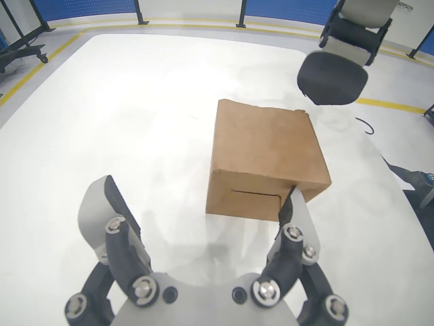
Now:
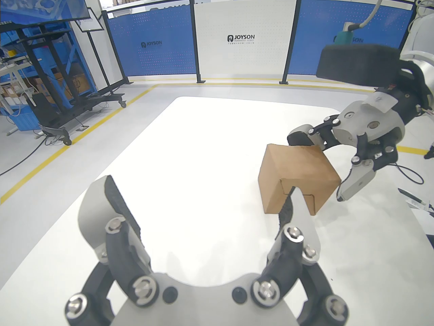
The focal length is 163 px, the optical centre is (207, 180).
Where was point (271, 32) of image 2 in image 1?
out of view
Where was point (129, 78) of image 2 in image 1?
[50, 23]
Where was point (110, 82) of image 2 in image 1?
[24, 32]
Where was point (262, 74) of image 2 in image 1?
[217, 14]
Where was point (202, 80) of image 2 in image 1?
[144, 21]
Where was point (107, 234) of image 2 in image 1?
on the gripper
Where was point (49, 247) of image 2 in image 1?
out of view
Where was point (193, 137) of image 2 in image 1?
[113, 97]
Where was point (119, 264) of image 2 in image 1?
on the gripper
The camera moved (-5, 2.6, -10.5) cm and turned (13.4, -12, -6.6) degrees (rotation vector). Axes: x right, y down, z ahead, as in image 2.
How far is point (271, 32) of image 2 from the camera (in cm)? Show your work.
Match in image 1: out of view, so can't triangulate
Estimated depth ≈ 218.5 cm
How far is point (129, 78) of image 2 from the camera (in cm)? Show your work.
Match in image 1: (50, 23)
Lens distortion: too large to triangulate
Estimated depth ≈ 315.6 cm
